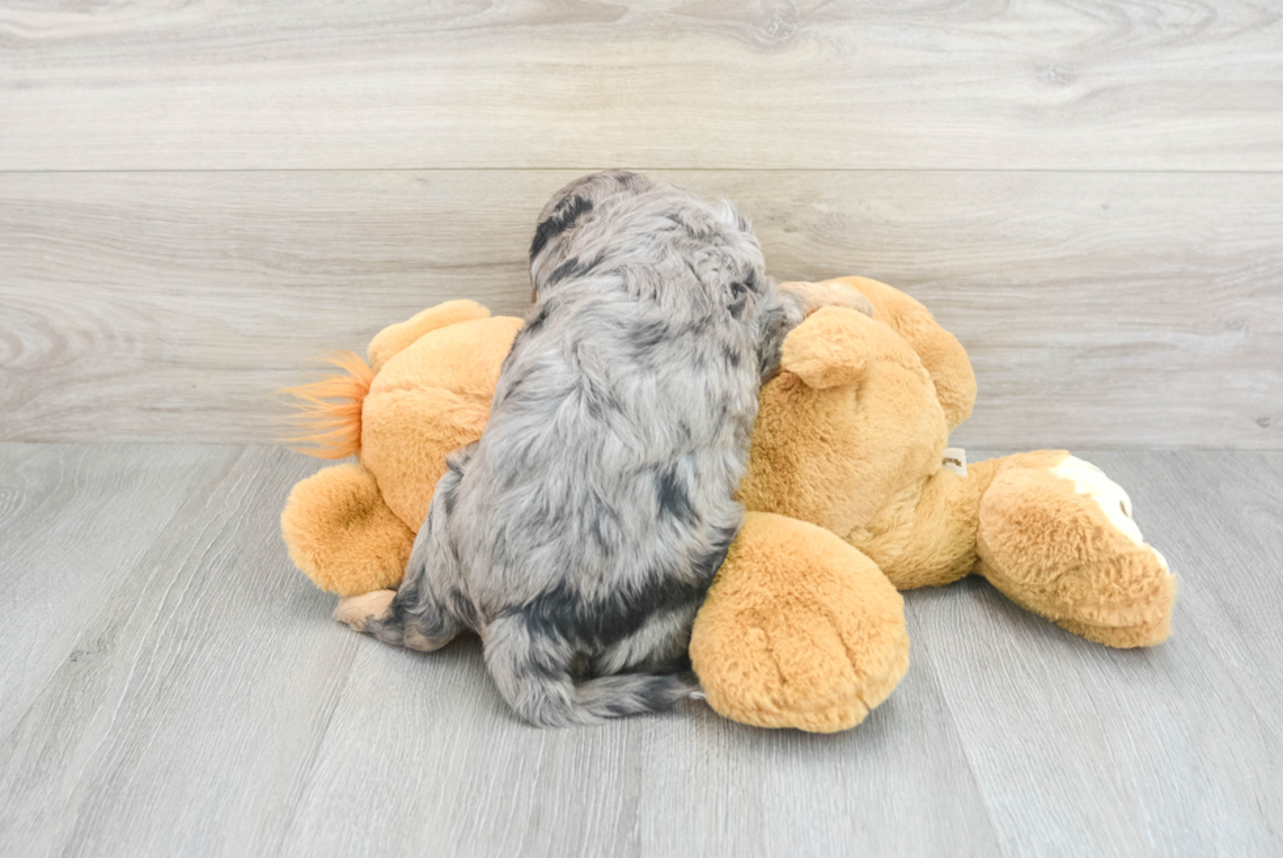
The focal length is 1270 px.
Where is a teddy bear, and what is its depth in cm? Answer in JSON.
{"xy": [799, 501], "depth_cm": 63.5}
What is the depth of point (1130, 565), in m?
0.613
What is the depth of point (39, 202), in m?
0.787
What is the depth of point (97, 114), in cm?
76.0
